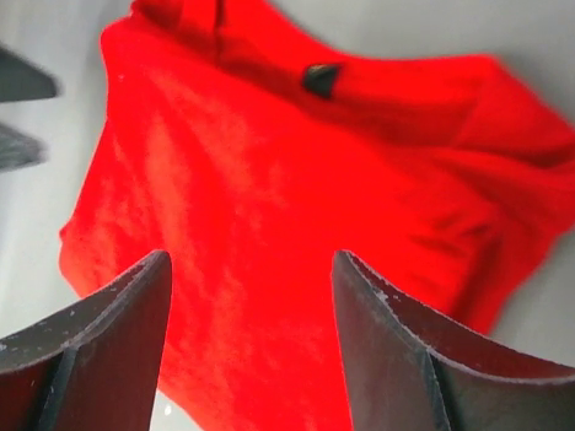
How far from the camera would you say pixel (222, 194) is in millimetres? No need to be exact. The camera is separated from pixel (222, 194) by 245mm.
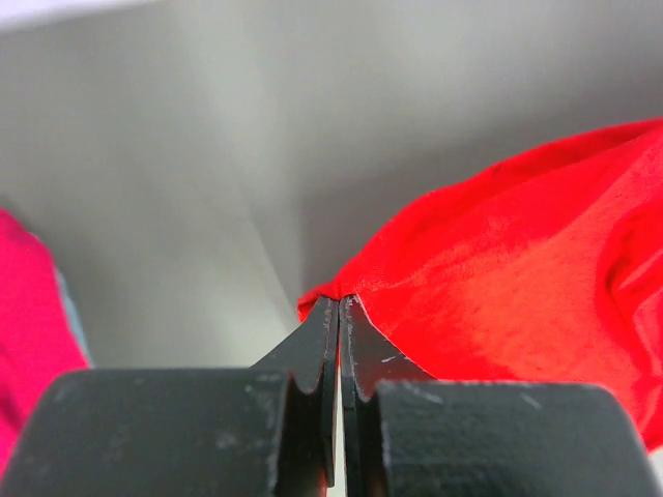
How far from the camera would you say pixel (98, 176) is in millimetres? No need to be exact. The camera is separated from pixel (98, 176) by 273mm.
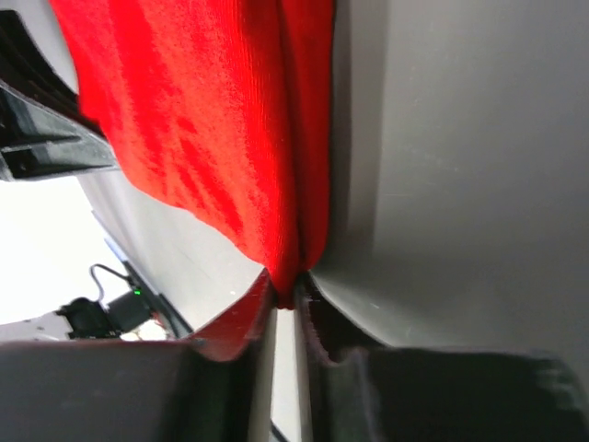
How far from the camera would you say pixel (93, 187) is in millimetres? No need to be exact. The camera is separated from pixel (93, 187) by 575mm.
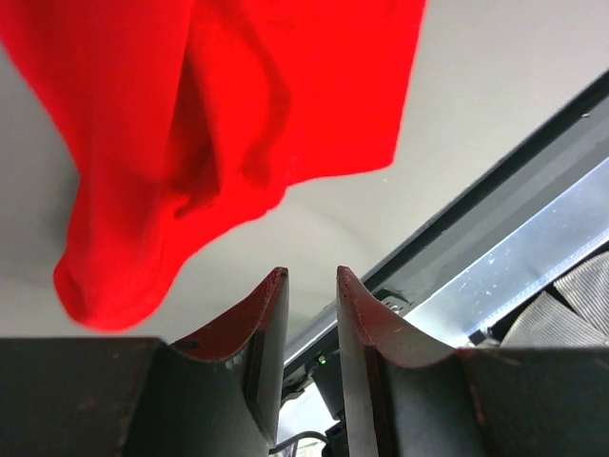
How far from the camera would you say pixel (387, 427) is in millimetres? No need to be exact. The camera is separated from pixel (387, 427) by 62mm.
